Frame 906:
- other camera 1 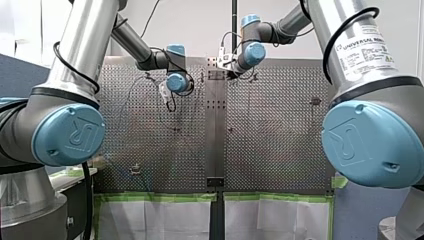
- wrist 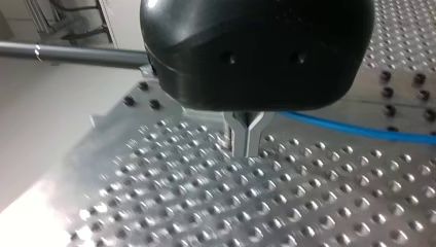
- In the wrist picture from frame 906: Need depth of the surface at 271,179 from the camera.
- 0.23 m
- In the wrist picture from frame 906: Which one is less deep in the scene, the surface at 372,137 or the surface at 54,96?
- the surface at 372,137
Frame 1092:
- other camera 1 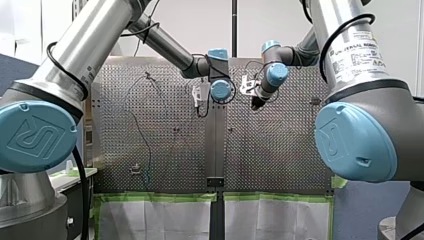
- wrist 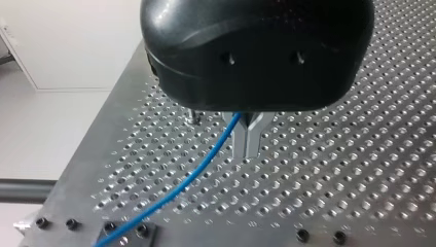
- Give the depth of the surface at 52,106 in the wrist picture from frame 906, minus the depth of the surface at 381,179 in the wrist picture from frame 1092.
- 1.35 m
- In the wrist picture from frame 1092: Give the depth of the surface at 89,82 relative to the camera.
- 1.64 m
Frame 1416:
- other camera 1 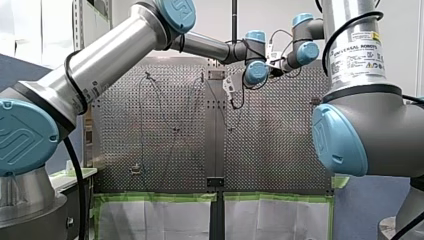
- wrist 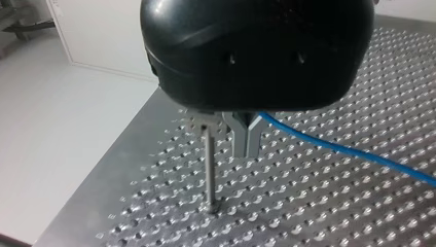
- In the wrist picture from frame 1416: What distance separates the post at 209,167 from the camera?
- 0.25 m
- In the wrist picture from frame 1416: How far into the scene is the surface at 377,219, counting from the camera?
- 0.29 m
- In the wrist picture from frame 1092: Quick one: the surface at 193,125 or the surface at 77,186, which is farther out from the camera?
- the surface at 193,125
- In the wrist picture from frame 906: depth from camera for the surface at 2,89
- 1.84 m
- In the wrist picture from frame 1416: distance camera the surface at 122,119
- 1.41 m
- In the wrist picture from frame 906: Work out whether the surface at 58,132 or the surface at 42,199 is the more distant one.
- the surface at 58,132
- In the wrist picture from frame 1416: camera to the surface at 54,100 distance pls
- 1.49 m
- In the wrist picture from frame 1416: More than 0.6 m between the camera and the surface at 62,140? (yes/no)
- yes
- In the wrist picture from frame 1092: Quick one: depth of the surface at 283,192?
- 0.30 m
